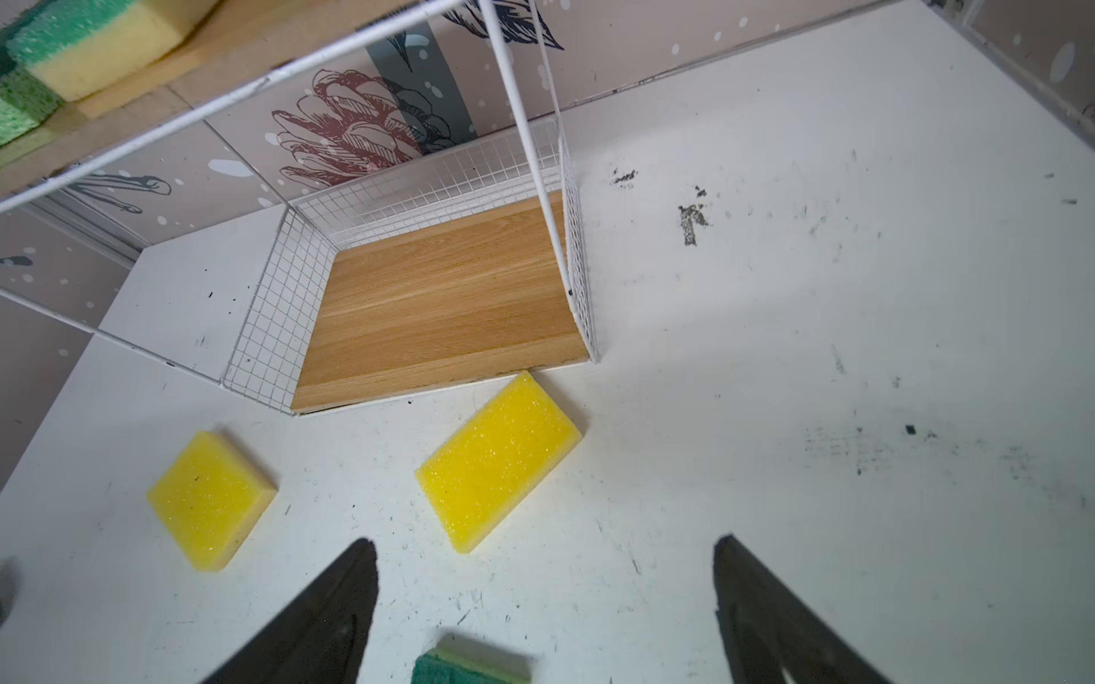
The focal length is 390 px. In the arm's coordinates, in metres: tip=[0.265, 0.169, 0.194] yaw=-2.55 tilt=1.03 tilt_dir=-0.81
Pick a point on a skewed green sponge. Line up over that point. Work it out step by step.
Skewed green sponge: pixel (97, 53)
Going straight down, the gripper lands at: (621, 572)
Error right in the image ≈ -0.158 m
Error up in the image ≈ 0.163 m
Image right, in the arm's axes = (cos(yaw), sin(yaw)) = (cos(-2.55), sin(-2.55)) = (-0.830, -0.558)
Image up, in the arm's axes = (-sin(yaw), cos(yaw)) = (0.558, -0.830)
Move = error right · image right + error up · image up = -0.158 · (-0.830, -0.558) + 0.163 · (0.558, -0.830) = (0.222, -0.047) m
Goal = tip + move = (0.265, 0.169) + (0.222, -0.047) = (0.487, 0.122) m
Length of the move = √(0.222² + (-0.047)²) = 0.227 m
Lined up before moving (within 0.02 m)? 0.227 ≥ 0.02, so no
